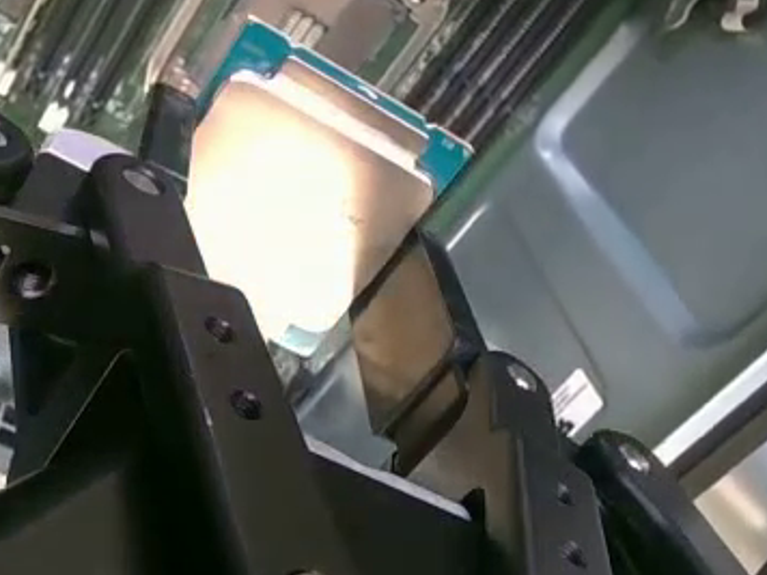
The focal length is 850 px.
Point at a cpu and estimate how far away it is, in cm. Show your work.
Position in the image: (296, 199)
Opposite edges: (194, 135), (391, 256)
Span in pixels = √((391 - 194)² + (256 - 135)²) = 231 px
Physical span ≈ 4.1 cm
Depth = focal length × physical span / span in pixels = 850 × 4.1 / 231 = 15.1 cm
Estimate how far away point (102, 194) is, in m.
0.11
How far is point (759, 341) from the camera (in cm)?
17.9
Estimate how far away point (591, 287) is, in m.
0.25
